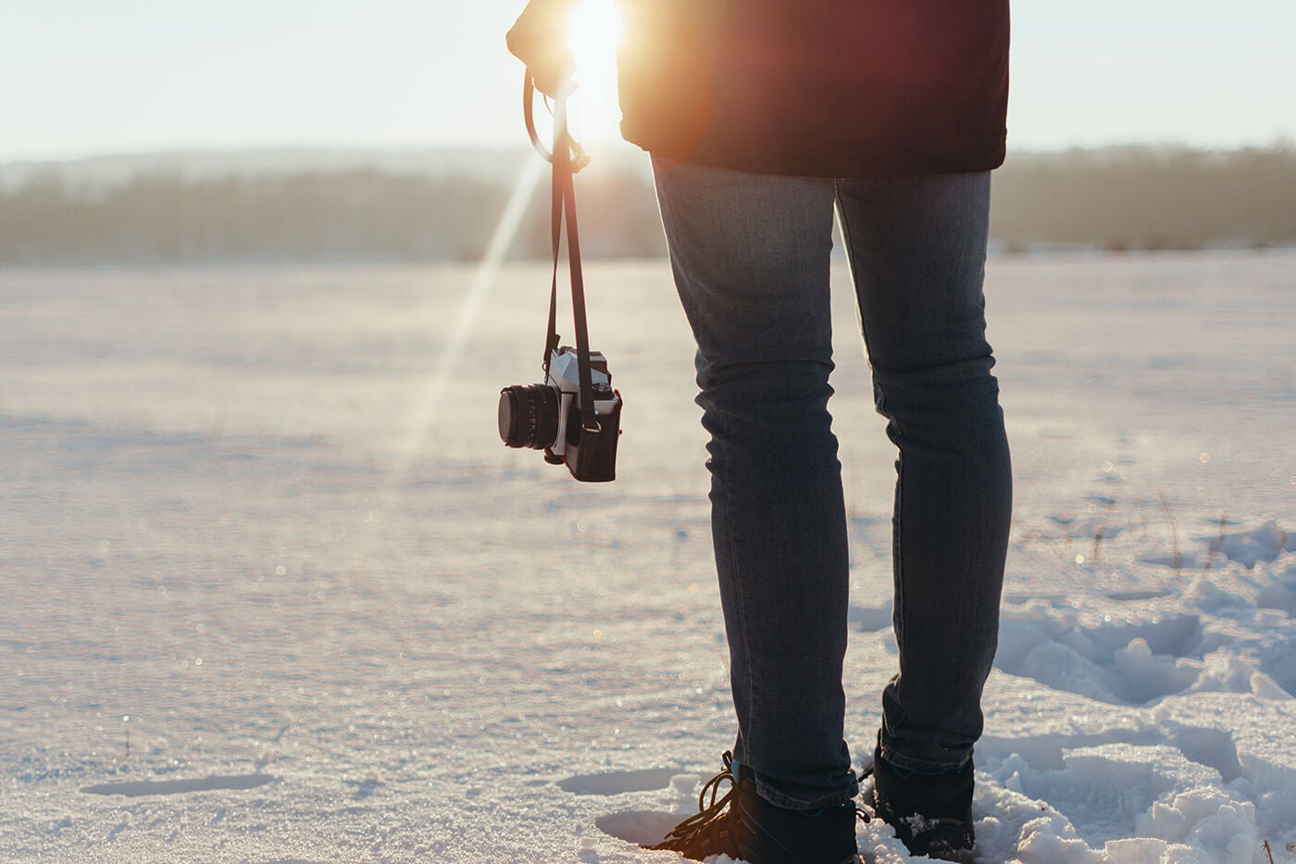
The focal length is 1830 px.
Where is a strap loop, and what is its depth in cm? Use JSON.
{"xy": [567, 212], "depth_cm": 178.4}
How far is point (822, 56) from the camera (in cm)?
164.6
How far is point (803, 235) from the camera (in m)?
1.674
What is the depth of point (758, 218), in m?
1.655
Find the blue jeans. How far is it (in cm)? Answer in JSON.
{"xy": [799, 465], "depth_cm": 168.3}
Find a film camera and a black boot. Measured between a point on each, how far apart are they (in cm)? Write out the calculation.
Film camera: pixel (567, 417), depth ≈ 184.1 cm
Black boot: pixel (927, 808), depth ≈ 179.0 cm
Gap in the image plane ≈ 52.3 cm
Depth gap = 184.1 - 179.0 = 5.1 cm
Straight-line distance = √(gap in the image plane² + depth gap²) = √(52.3² + 5.1²) = 52.5 cm
